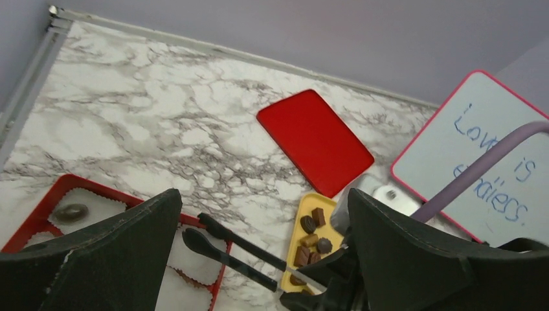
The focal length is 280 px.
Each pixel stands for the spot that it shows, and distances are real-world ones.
The distance from the spot at <178, 31> to the spot at <186, 63> is 10.0cm.
Along the optical axis, the spot at <95, 27> is offset behind the spot at <67, 135> by 13.1cm.
Of the spot at <156, 124> and the spot at <270, 130>, the one with the larger depth is the spot at <270, 130>.
Going straight from the spot at <67, 135> to the spot at <95, 27> covers 27.5cm.
